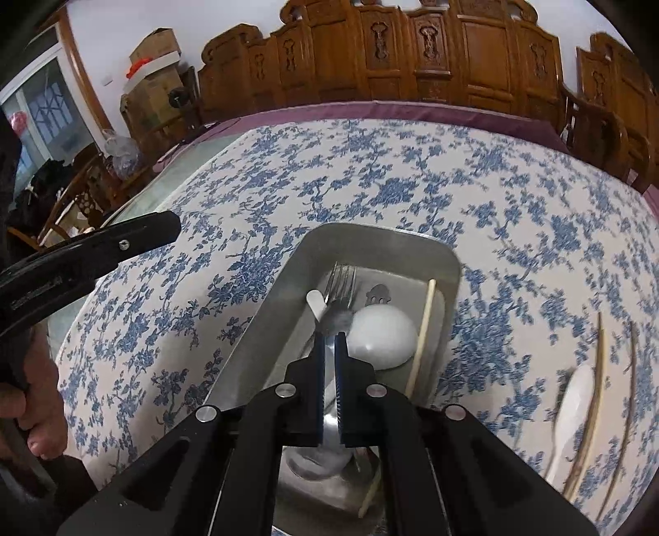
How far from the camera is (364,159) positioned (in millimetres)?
364

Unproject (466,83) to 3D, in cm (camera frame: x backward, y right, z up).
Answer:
(-68.5, 55.9, 79.0)

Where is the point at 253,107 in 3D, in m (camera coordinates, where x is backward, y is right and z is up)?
(-1.213, -0.441, 1.014)

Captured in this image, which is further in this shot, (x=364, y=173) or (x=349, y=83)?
(x=349, y=83)

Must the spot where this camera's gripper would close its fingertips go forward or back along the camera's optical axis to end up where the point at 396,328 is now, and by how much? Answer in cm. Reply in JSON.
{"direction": "forward", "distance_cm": 4.2}

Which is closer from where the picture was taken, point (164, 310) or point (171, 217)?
point (171, 217)

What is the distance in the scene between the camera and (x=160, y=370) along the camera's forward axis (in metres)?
0.214

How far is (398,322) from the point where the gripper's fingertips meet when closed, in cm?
6.7

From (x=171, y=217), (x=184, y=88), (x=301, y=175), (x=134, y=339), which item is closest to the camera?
(x=171, y=217)

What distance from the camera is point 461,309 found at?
0.189m

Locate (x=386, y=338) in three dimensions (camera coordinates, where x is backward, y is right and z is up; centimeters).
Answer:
(-16.8, 4.0, -4.1)

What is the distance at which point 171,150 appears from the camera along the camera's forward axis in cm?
117.1

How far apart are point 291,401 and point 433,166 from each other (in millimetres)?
356

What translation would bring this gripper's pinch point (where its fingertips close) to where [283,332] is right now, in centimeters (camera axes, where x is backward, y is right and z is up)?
(-7.1, -3.7, -0.7)

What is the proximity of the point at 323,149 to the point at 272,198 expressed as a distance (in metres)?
0.150

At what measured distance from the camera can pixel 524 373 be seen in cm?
14.2

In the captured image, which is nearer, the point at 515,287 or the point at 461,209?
the point at 515,287

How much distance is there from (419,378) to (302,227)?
205 millimetres

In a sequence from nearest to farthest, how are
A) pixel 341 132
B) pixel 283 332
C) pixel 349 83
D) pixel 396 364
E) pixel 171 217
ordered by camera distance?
pixel 171 217 < pixel 396 364 < pixel 283 332 < pixel 341 132 < pixel 349 83

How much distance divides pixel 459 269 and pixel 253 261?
212 millimetres

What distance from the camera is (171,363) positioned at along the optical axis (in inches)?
8.55

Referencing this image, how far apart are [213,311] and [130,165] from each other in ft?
5.571

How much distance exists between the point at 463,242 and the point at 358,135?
31.6 cm

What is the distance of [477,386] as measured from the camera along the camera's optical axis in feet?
0.492

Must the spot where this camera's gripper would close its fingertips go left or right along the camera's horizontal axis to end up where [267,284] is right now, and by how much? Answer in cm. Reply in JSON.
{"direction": "left", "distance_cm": 6.2}

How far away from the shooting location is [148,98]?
3.394ft

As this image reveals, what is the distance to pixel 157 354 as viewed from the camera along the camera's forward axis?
228 mm
